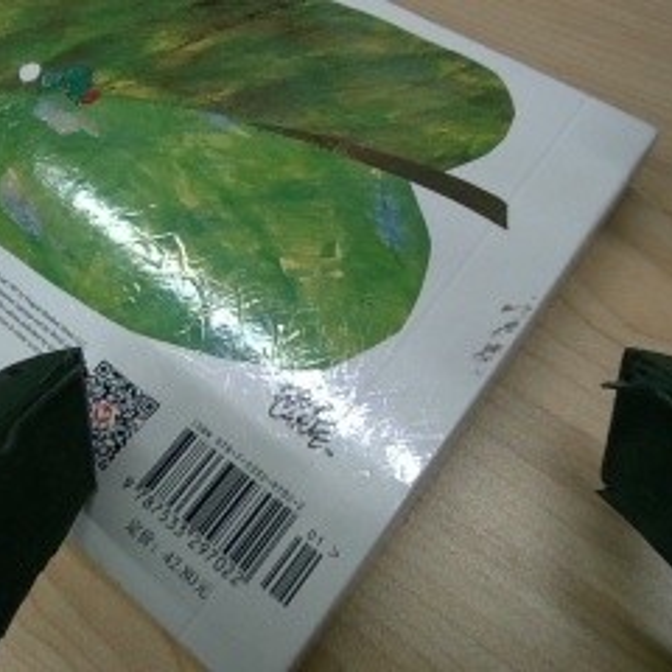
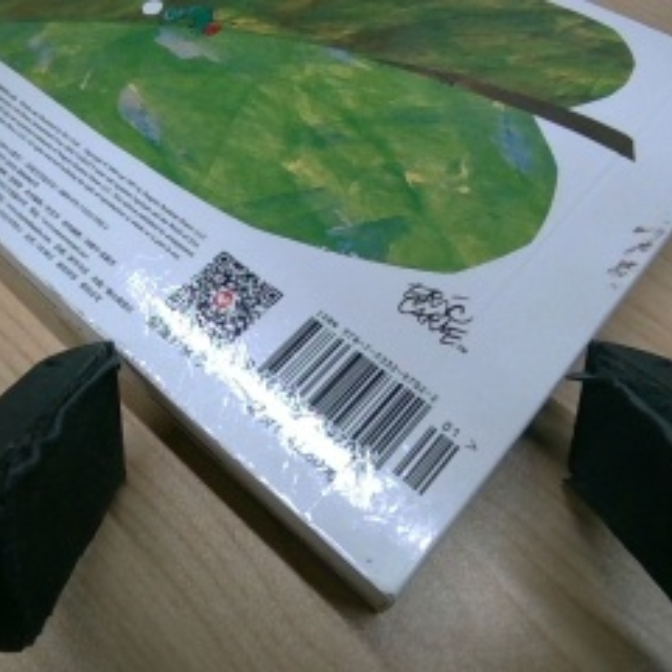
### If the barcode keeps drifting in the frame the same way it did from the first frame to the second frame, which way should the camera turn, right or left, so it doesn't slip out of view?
right

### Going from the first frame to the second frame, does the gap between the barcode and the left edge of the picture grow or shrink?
grow

